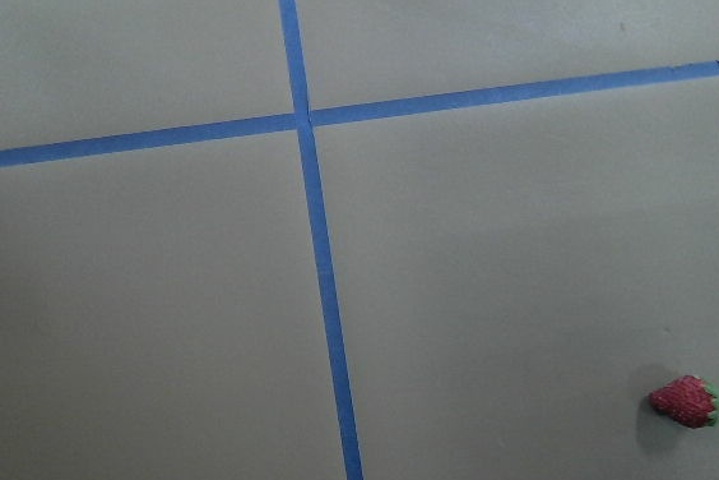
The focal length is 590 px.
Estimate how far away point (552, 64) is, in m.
0.366
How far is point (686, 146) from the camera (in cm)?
37.1
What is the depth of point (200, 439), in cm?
35.5
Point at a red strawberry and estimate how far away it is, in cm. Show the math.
Position in the image: (687, 400)
Edge pixels: (675, 421), (699, 378)
Size in pixels = √((699 - 675)² + (421 - 378)²) = 49 px
Real size ≈ 2.8 cm
Distance = focal length × real size / size in pixels = 590 × 2.8 / 49 = 33.7 cm
